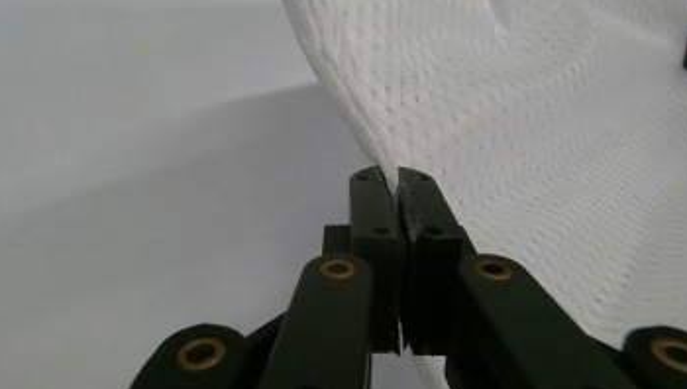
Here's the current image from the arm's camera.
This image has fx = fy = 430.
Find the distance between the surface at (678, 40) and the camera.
266 mm
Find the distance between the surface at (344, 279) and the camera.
73 mm
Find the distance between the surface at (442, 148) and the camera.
188 mm
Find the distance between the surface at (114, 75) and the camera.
165 mm
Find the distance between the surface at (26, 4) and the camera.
162 mm
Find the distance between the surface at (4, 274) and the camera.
126 mm
